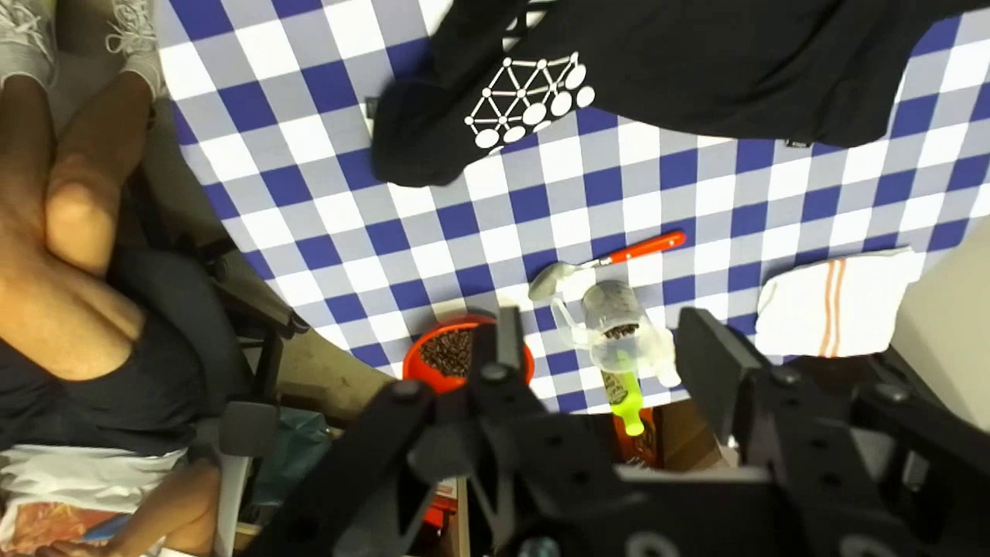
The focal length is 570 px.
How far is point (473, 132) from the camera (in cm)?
51.1
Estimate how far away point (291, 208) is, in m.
0.589
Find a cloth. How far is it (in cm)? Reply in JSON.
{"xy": [789, 74], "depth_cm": 49.8}
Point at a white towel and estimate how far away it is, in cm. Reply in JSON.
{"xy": [830, 302], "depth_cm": 67.9}
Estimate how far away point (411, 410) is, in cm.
11.0
